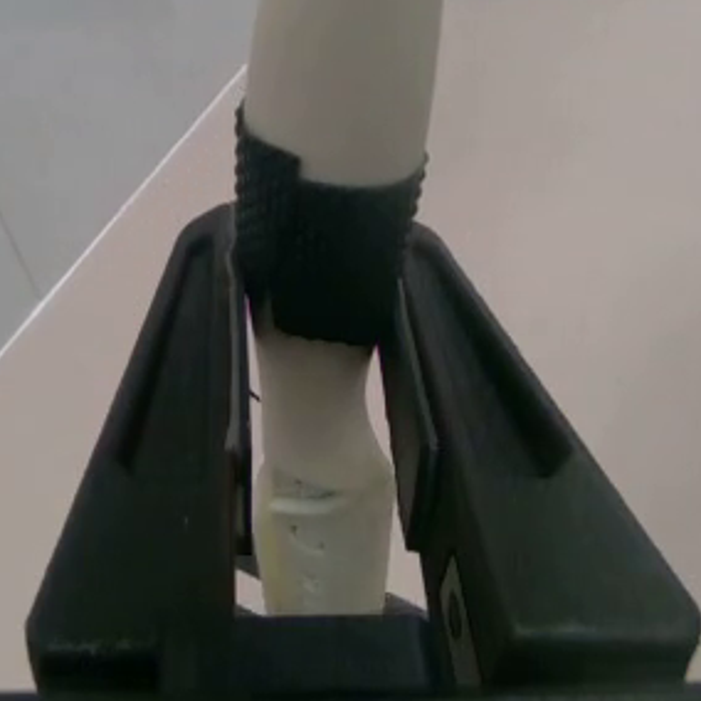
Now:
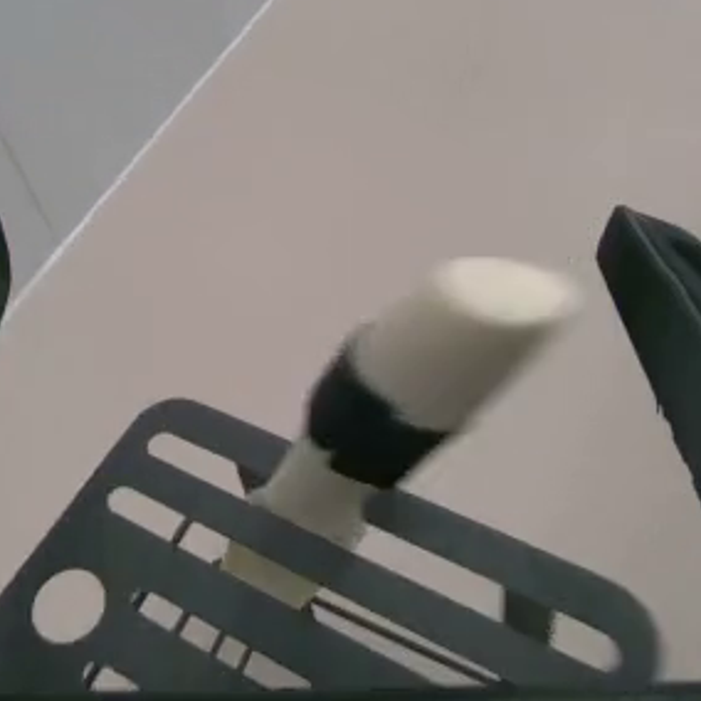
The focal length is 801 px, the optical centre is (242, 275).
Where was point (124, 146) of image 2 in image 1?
[107, 201]
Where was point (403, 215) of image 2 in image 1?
hidden
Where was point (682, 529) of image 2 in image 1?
hidden
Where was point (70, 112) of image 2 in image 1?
[55, 166]
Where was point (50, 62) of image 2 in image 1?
[38, 117]
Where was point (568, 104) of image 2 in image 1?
[551, 178]
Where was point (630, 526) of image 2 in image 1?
hidden
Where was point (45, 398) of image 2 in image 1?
[24, 465]
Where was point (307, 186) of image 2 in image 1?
hidden
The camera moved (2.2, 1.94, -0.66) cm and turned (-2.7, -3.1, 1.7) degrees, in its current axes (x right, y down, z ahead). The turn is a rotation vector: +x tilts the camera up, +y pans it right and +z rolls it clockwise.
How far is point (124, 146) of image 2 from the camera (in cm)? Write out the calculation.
Same point in image 1: (107, 201)
Lens distortion: small
With the camera's turn undone = (107, 201) rotated by (2.7, 3.1, -1.7) degrees = (148, 167)
Disparity in x = 148 - 124 = 24 px
Pixels from centre = 148 - 242 = -94 px
Depth = (focal length * move right - pixels from centre * move ahead) / disparity = (801 * 2.2 - (-94) * (-0.66)) / 24 = (1762.2 - 62.04) / 24 = 1700.16 / 24 = 70.8 cm
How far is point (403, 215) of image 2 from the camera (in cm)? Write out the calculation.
Same point in image 1: hidden, so can't triangulate
Depth ≈ 57.8 cm
